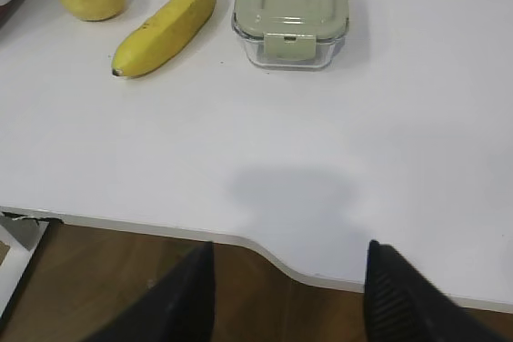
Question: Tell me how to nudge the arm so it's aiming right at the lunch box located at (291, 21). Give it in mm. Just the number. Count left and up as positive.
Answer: (-9, 39)

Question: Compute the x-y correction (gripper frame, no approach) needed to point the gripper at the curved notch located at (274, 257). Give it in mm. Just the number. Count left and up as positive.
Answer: (8, -118)

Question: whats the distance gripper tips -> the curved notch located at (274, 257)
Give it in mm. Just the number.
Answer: 217

